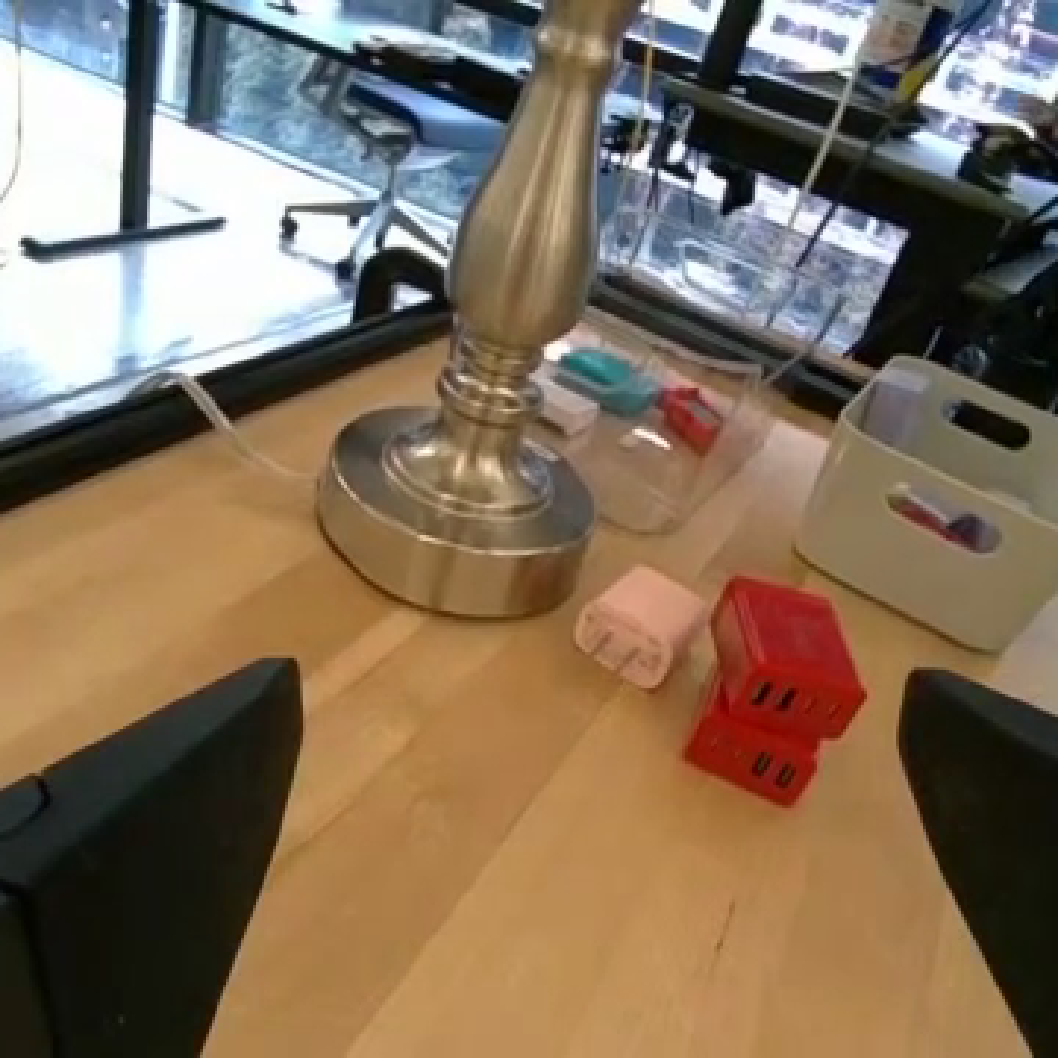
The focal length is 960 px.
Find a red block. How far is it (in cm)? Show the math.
Position in the image: (797, 692)
Endpoints: (712, 639), (859, 682)
Size in pixels = √((859 - 712)² + (682 - 639)²) = 153 px
Actual size ≈ 5.7 cm
Distance from the camera = focal length × actual size / size in pixels = 960 × 5.7 / 153 = 35.8 cm
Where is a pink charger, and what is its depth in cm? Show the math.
Position in the image: (639, 621)
Endpoints: (600, 597), (684, 651)
Size in pixels = √((684 - 600)² + (651 - 597)²) = 100 px
Actual size ≈ 4.1 cm
Distance from the camera = focal length × actual size / size in pixels = 960 × 4.1 / 100 = 39.4 cm
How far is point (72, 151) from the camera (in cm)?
351.4
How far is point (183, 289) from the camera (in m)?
2.86
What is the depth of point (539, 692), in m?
0.38
